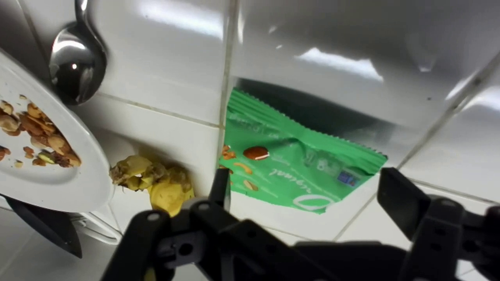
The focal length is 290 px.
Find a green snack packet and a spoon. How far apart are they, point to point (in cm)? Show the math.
Green snack packet: pixel (289, 156), depth ≈ 15.2 cm
Spoon: pixel (78, 62), depth ≈ 15.4 cm
Offset in the image plane ≈ 12.4 cm
Depth offset = 15.4 - 15.2 = 0.2 cm
Straight-line distance = √(offset in the image plane² + depth offset²) = √(12.4² + 0.2²) = 12.4 cm
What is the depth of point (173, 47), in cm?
14.7
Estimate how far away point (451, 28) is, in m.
0.111
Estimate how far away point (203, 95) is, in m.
0.165
